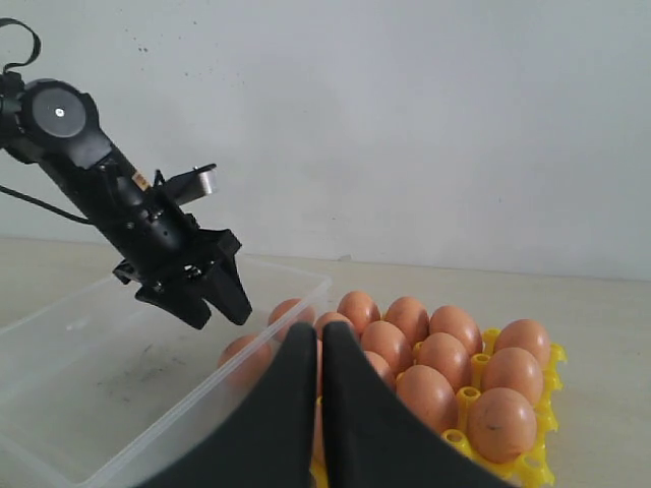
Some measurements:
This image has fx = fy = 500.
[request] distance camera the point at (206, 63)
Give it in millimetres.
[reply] About 677 mm.
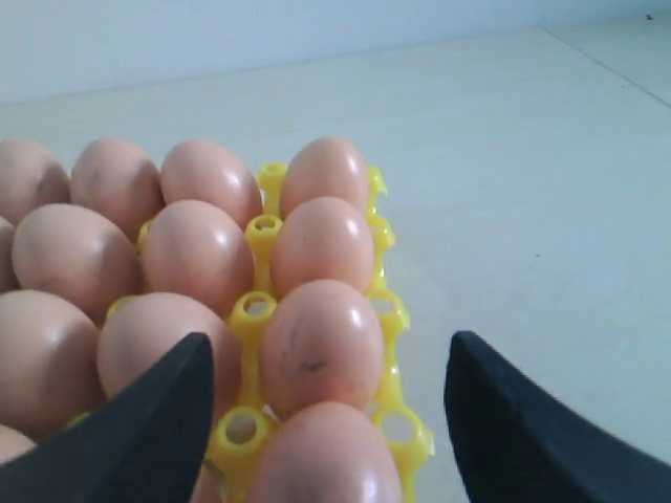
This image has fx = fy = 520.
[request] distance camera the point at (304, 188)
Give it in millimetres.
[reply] About 242 mm.
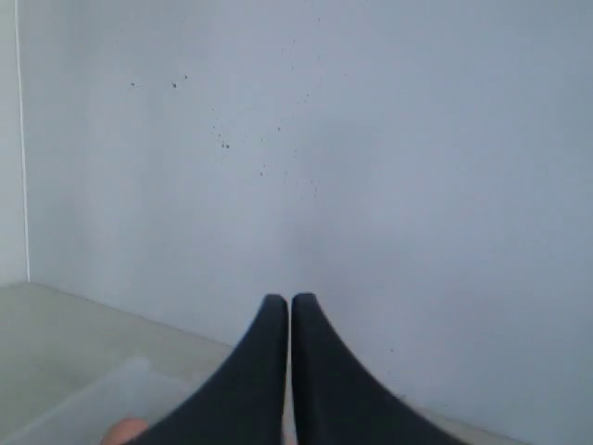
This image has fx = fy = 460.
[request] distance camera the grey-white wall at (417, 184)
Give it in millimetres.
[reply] About 526 mm.
